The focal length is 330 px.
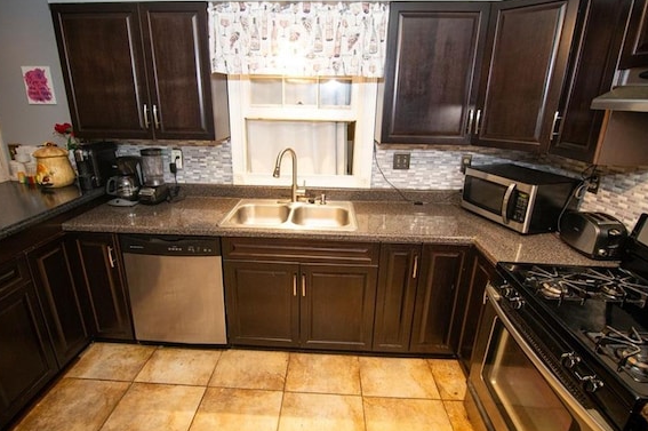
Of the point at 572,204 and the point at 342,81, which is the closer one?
the point at 572,204

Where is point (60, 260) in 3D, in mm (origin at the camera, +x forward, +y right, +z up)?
(1832, -1505, -253)

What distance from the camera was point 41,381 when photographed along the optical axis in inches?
68.1

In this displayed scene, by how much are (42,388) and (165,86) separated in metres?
1.81

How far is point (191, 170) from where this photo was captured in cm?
236

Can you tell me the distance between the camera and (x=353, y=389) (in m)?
1.92

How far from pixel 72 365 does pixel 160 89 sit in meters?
1.77

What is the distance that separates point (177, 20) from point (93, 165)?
1.09m

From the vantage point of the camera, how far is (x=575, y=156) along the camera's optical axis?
5.12 feet

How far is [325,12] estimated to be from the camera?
1826mm

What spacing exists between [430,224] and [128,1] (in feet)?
7.05

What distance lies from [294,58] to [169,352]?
6.55 ft

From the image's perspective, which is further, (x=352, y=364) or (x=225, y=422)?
(x=352, y=364)

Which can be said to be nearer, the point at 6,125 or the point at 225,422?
the point at 225,422

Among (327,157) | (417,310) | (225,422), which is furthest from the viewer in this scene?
(327,157)

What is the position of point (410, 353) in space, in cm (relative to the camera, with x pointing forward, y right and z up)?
(214, 55, -88)

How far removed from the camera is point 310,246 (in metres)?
1.89

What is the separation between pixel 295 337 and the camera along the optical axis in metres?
2.10

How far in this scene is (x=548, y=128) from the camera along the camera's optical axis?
168 cm

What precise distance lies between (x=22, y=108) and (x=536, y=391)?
3.37 m

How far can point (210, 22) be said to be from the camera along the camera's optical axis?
5.96 feet

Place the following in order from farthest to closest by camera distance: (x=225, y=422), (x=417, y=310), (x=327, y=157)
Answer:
1. (x=327, y=157)
2. (x=417, y=310)
3. (x=225, y=422)

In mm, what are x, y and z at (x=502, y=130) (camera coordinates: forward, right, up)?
(1861, 988, 472)
